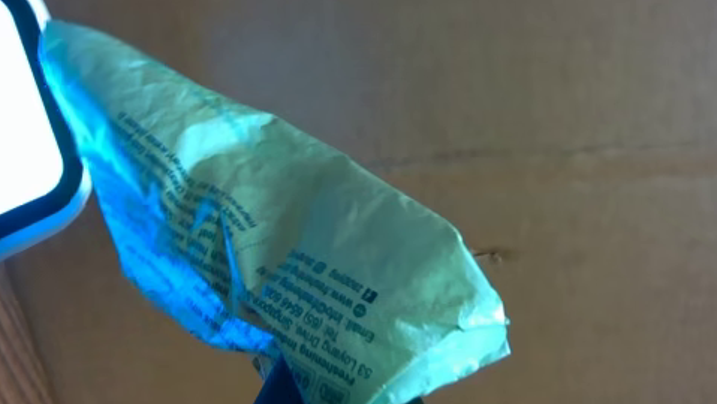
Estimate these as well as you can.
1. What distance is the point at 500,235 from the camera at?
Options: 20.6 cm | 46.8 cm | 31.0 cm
20.6 cm
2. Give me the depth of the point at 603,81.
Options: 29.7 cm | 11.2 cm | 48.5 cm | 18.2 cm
18.2 cm
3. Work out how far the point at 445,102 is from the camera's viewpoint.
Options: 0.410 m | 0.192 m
0.192 m
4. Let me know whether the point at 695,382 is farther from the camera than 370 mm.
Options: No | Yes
No
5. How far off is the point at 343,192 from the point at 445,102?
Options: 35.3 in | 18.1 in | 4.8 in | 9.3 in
4.8 in
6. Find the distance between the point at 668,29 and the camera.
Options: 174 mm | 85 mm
174 mm
